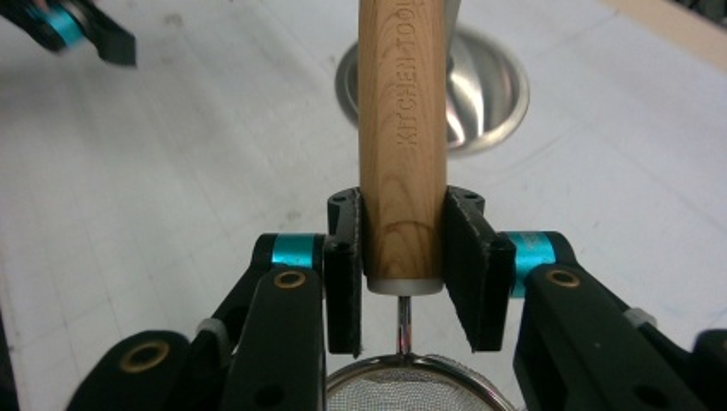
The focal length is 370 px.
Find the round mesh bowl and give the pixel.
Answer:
[412, 394]

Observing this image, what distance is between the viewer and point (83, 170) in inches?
10.03

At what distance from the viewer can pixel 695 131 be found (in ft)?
0.869

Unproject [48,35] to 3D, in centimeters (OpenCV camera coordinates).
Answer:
(-13.8, -7.5, 16.2)

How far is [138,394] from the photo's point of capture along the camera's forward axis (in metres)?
0.047

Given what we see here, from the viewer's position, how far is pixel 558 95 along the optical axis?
11.16 inches

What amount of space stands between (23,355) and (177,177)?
125mm

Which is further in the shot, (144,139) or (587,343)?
(144,139)

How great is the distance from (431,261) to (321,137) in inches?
7.76

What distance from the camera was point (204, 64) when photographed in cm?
30.5

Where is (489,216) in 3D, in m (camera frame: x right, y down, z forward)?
(0.079, 0.007, 0.233)

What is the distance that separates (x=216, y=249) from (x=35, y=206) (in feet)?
0.424

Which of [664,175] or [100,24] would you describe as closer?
[100,24]

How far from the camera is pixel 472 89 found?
27.6 cm

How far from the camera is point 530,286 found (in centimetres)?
6.6

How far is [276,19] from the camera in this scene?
333 mm

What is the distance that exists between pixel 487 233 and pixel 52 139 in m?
0.323

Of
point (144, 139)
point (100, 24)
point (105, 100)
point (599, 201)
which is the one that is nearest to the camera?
point (100, 24)
